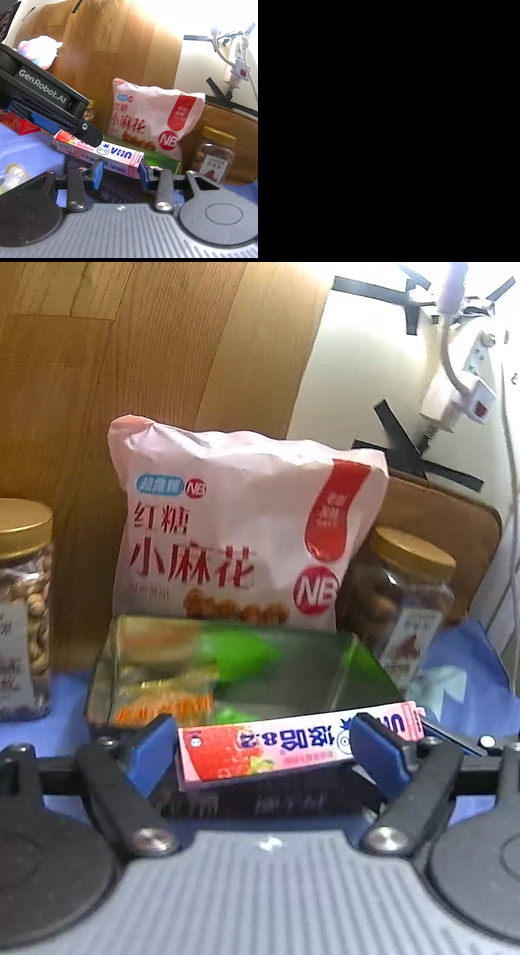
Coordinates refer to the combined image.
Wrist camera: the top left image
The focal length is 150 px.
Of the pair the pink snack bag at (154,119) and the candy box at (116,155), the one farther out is the pink snack bag.
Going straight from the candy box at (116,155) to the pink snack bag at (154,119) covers 8.0 inches.
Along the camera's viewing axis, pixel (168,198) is 2.5 inches out.
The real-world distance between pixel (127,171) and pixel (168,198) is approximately 2.9 inches.
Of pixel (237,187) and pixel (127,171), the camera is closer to pixel (127,171).
